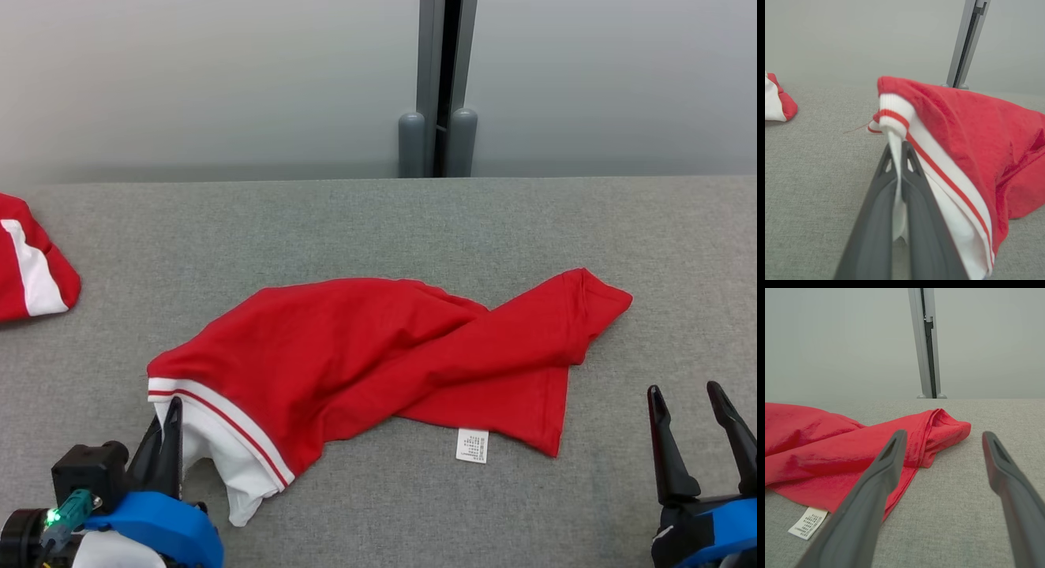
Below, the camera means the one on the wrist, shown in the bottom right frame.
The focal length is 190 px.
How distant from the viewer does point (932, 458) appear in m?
0.228

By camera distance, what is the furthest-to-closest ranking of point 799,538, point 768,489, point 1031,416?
1. point 1031,416
2. point 768,489
3. point 799,538

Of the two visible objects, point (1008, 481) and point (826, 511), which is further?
point (826, 511)

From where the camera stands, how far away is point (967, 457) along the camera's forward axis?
229 millimetres

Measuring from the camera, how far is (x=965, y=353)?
0.605 metres

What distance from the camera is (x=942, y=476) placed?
21.2 cm

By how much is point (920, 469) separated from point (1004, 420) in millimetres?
166

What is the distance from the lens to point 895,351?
0.668m

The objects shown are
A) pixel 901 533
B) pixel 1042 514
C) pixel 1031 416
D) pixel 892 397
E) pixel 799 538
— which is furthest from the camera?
pixel 892 397

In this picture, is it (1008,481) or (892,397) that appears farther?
(892,397)

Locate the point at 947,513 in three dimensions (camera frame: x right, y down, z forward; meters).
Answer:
(0.039, 0.081, 0.175)

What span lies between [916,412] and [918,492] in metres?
0.186

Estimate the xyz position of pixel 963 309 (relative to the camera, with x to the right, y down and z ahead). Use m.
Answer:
(0.170, -0.358, 0.540)

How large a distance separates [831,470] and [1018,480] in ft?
0.698

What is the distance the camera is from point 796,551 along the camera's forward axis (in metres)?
0.183

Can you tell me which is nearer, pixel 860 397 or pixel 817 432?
pixel 817 432

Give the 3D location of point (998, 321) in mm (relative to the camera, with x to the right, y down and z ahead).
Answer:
(277, -323, 522)

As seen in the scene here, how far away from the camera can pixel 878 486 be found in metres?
0.076

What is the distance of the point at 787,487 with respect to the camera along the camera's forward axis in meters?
0.243

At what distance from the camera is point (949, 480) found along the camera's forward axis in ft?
0.674

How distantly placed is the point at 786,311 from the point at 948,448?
0.761 metres

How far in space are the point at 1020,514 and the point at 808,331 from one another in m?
0.837

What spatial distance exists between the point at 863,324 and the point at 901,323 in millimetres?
128
